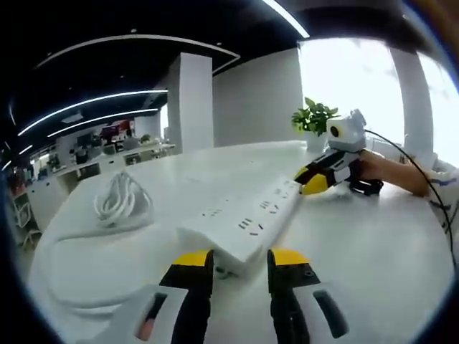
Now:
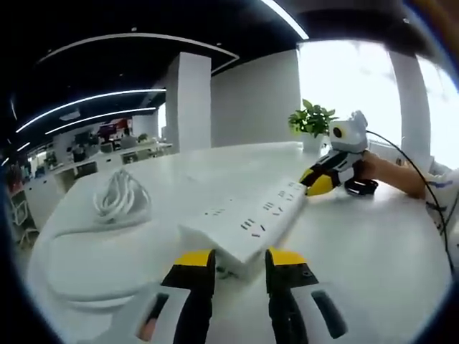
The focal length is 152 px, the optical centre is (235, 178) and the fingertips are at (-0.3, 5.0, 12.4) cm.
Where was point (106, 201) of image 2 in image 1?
[107, 205]
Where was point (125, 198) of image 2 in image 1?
[126, 201]
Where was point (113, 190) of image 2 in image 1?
[114, 193]
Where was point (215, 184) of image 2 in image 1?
[218, 185]
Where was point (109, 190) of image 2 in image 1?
[110, 193]
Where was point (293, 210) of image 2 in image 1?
[289, 208]
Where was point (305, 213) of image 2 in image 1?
[300, 211]
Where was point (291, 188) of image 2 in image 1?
[286, 187]
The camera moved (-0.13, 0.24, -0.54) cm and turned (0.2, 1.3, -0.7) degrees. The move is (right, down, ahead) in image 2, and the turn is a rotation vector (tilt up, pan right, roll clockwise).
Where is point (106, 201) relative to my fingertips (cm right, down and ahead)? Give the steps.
Match in image 1: (107, 205)
Lens distortion: too large to triangulate
Estimated depth ~ 18.0 cm
Right of the camera ~ -21.4 cm
Down from the camera ~ 3.8 cm
Offset = (right, down, depth) - fingertips = (-21.4, 3.8, 18.0) - (-0.3, 5.0, 12.4) = (-21.1, -1.2, 5.6) cm
Would the fingertips close on that exact spot? no
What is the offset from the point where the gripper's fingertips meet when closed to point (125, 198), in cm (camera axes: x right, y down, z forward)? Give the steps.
Match in image 1: (126, 201)
Lens distortion: too large to triangulate
Estimated depth ~ 19.5 cm
Right of the camera ~ -17.6 cm
Down from the camera ~ 3.1 cm
Offset = (right, down, depth) - fingertips = (-17.6, 3.1, 19.5) - (-0.3, 5.0, 12.4) = (-17.3, -1.9, 7.1) cm
Would the fingertips close on that exact spot? no
